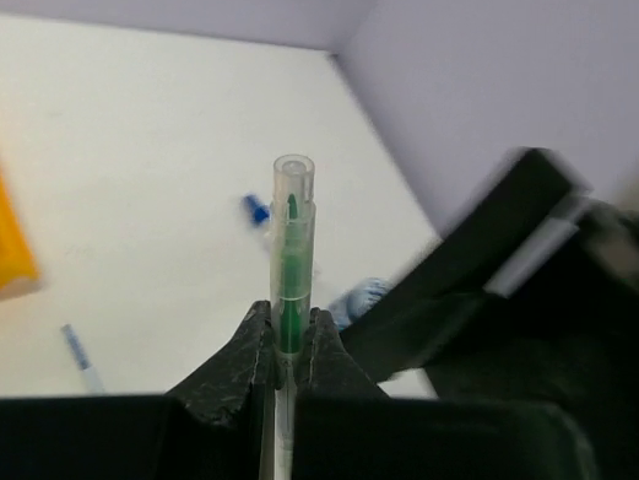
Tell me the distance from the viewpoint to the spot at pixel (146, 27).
66.8 cm
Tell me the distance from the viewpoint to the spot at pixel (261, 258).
58.0 cm
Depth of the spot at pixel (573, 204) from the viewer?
14.3 cm
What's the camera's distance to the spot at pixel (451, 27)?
77.8 cm
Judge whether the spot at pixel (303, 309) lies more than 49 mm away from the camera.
yes
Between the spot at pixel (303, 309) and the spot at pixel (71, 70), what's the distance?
57.0 cm
